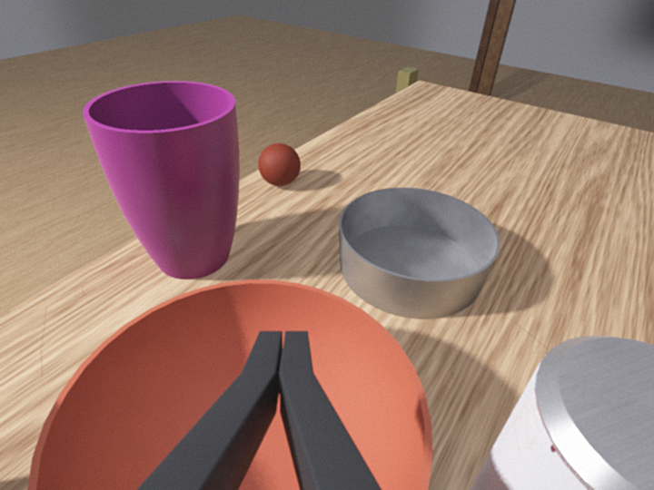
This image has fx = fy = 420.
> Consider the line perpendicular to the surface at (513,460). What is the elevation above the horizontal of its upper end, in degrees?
0°
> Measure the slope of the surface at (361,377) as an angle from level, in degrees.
56°
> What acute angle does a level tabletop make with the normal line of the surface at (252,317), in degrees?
25°
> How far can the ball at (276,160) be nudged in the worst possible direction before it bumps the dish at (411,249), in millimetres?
92 mm
